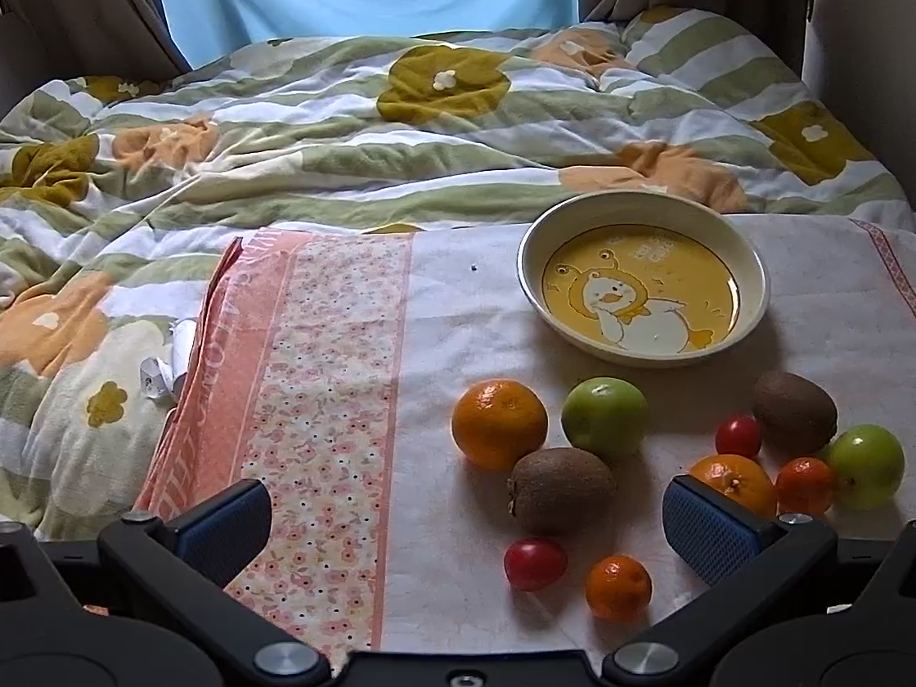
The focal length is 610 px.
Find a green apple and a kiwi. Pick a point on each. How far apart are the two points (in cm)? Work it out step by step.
Green apple: pixel (605, 414), depth ≈ 36.0 cm
Kiwi: pixel (559, 491), depth ≈ 33.6 cm
Gap in the image plane ≈ 5.2 cm
Depth gap = 36.0 - 33.6 = 2.4 cm
Distance = √(gap in the image plane² + depth gap²) = √(5.2² + 2.4²) = 5.7 cm
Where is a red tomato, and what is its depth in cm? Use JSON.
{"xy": [532, 562], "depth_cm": 32.4}
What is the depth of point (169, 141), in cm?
107.1
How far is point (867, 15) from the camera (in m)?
1.000
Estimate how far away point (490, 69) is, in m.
1.063
